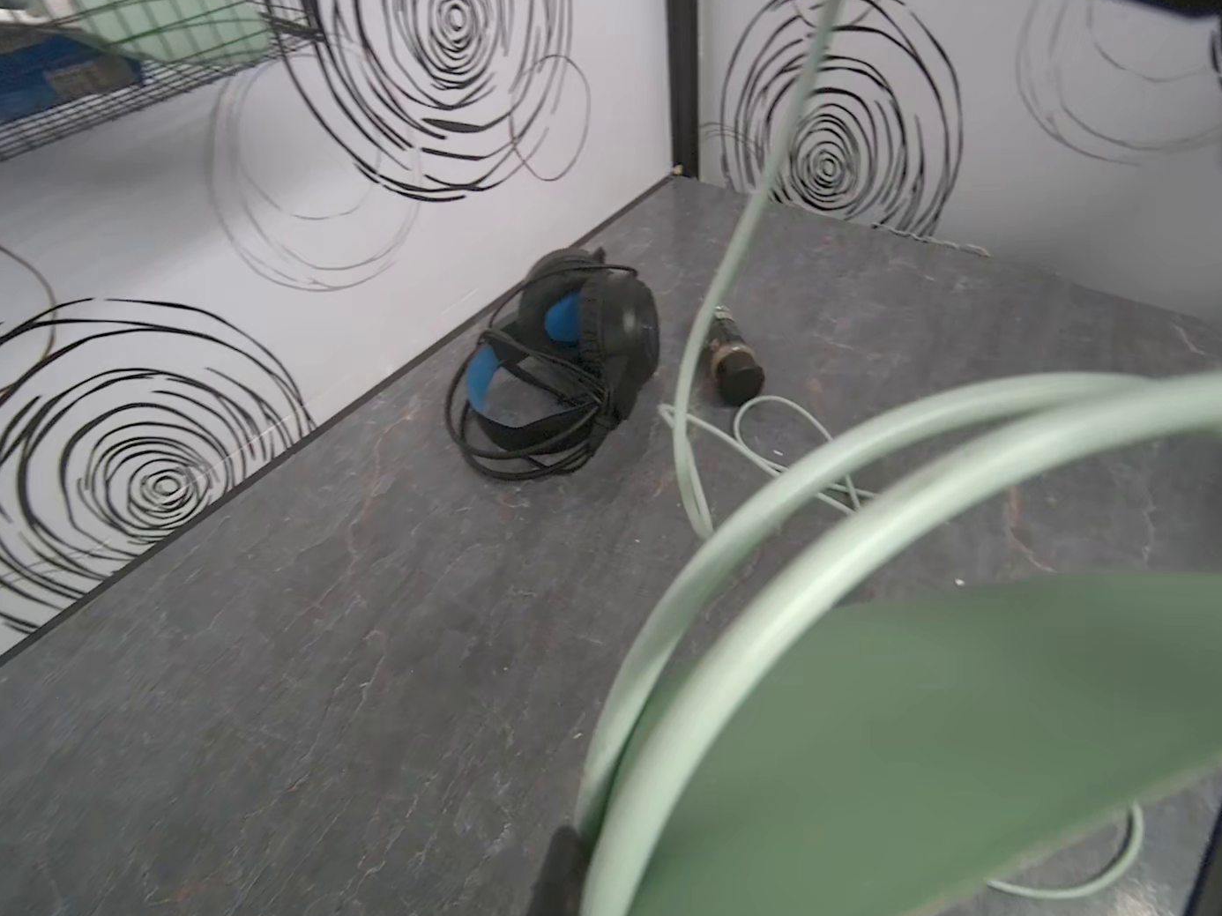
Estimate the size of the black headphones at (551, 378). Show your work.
Actual size ≈ 21.3 cm
Opposite edges: (490, 476), (623, 265)
Size in pixels = √((623 - 490)² + (476 - 265)²) = 249 px
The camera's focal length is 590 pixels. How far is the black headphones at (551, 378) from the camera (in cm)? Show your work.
Depth = focal length × actual size / size in pixels = 590 × 21.3 / 249 = 50.5 cm
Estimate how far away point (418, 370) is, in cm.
64.7
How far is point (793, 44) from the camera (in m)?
0.680
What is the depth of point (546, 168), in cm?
71.2
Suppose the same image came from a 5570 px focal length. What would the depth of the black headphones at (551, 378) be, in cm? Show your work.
Depth = focal length × actual size / size in pixels = 5570 × 21.3 / 249 = 476.5 cm
